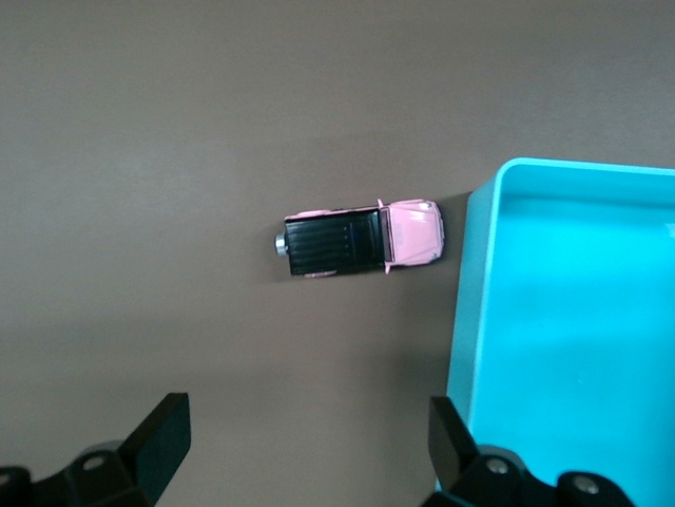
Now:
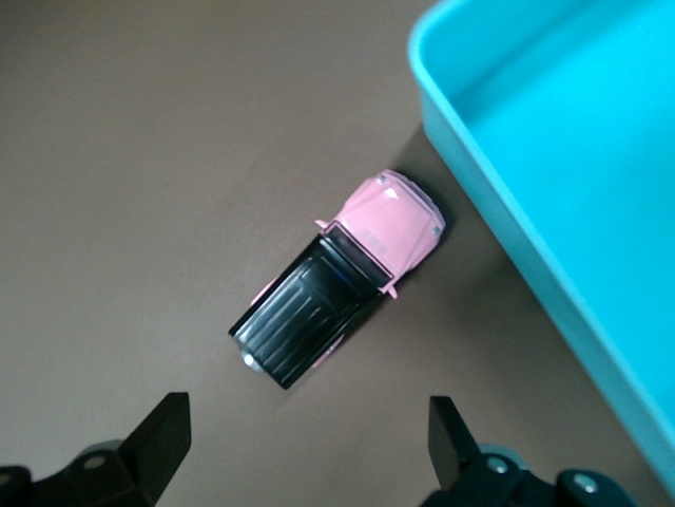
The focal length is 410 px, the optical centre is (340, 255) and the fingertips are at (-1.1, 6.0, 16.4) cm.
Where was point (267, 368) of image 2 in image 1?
[291, 255]
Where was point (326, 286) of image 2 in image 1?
[359, 238]
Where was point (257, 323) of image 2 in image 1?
[306, 228]
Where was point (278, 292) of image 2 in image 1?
[330, 220]
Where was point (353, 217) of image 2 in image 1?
[398, 213]
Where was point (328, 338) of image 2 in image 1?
[339, 265]
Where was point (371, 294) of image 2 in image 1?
[378, 260]
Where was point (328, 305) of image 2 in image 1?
[352, 248]
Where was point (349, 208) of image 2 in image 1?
[399, 206]
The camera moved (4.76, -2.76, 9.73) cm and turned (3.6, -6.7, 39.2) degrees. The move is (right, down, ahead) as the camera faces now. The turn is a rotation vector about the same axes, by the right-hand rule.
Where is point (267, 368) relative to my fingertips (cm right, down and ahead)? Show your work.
Same point in image 1: (291, 255)
Lens distortion: small
Without the rotation = (291, 255) rotated by (-3.6, 6.7, -39.2) degrees = (355, 294)
Disparity in x = 355 - 267 = 88 px
Pixels from centre = 355 - 340 = 15 px
Depth = (focal length · move right - pixels from centre · move ahead) / disparity = (410 · 4.76 - 15 · 9.73) / 88 = (1951.6 - 145.95) / 88 = 1805.65 / 88 = 20.5 cm
Right of the camera = (x - centre x) · depth / focal length = (267 - 340) · 20.5 / 410 = -3.6 cm
Down from the camera = (y - centre y) · depth / focal length = (368 - 255) · 20.5 / 410 = 5.7 cm
Offset = (right, down, depth) - fingertips = (-3.6, 5.7, 20.5) - (-1.1, 6.0, 16.4) = (-2.5, -0.3, 4.1) cm
Between the fingers? no
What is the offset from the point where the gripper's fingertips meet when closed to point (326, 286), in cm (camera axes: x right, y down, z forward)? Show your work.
Same point in image 1: (359, 238)
Lens distortion: small
Without the rotation = (359, 238) rotated by (-3.6, 6.7, -39.2) degrees = (397, 238)
Disparity in x = 397 - 326 = 71 px
Pixels from centre = 397 - 340 = 57 px
Depth = (focal length · move right - pixels from centre · move ahead) / disparity = (410 · 4.76 - 57 · 9.73) / 71 = (1951.6 - 554.61) / 71 = 1396.99 / 71 = 19.7 cm
Right of the camera = (x - centre x) · depth / focal length = (326 - 340) · 19.7 / 410 = -0.7 cm
Down from the camera = (y - centre y) · depth / focal length = (286 - 255) · 19.7 / 410 = 1.5 cm
Offset = (right, down, depth) - fingertips = (-0.7, 1.5, 19.7) - (-1.1, 6.0, 16.4) = (0.4, -4.5, 3.3) cm
Between the fingers? no
